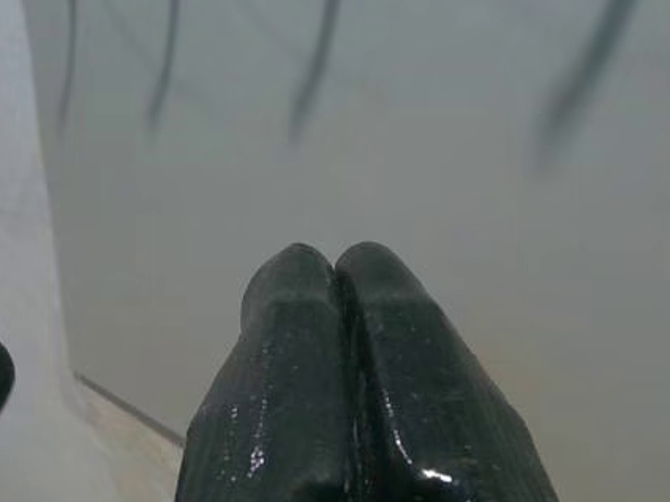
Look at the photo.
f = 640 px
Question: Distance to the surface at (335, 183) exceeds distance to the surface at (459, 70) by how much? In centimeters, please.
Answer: 2.5 cm

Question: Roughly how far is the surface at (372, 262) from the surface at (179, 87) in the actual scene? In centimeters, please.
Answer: 10.9 cm

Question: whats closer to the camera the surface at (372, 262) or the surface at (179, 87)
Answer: The surface at (372, 262)

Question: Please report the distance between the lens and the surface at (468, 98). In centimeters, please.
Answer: 12.0 cm

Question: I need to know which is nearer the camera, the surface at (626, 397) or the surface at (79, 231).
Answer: The surface at (626, 397)

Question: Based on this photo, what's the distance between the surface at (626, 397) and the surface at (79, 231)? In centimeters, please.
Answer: 20.3 cm

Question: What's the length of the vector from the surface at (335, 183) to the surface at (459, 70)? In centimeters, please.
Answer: 3.9 cm

